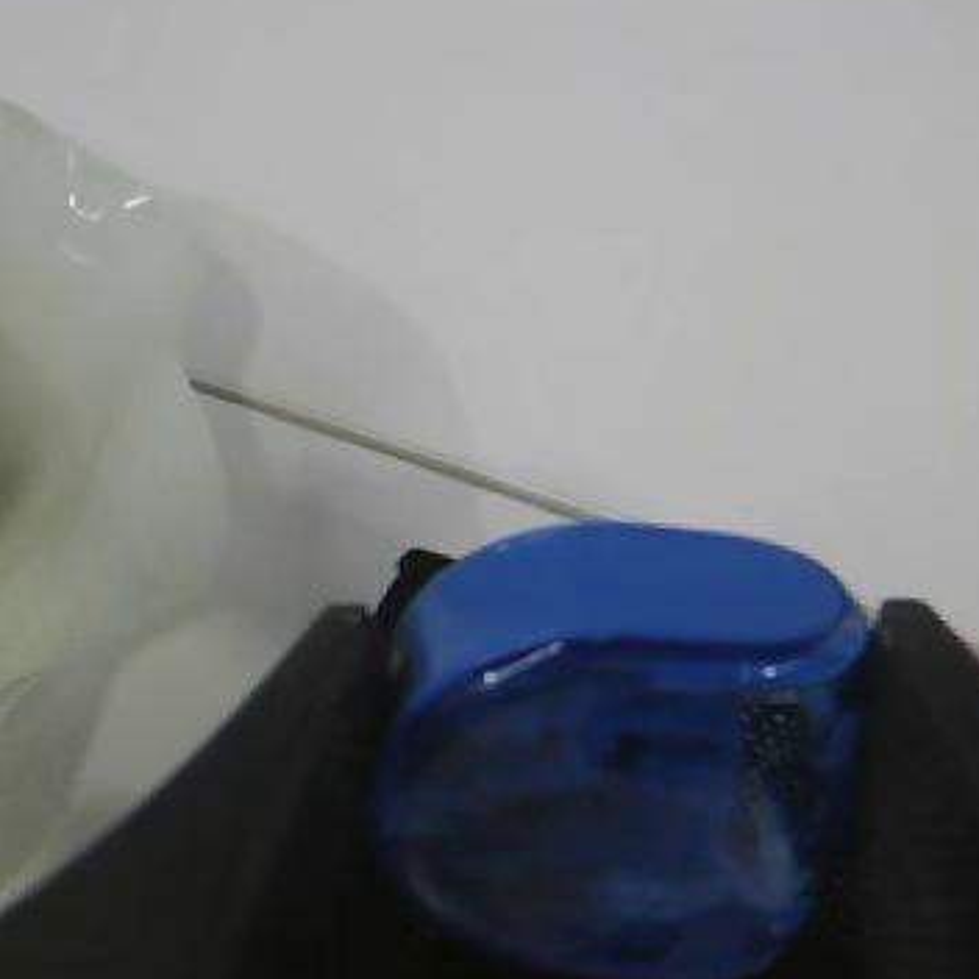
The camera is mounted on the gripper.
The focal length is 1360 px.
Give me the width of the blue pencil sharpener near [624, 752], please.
0.037 meters

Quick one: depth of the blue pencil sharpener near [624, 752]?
0.107 meters

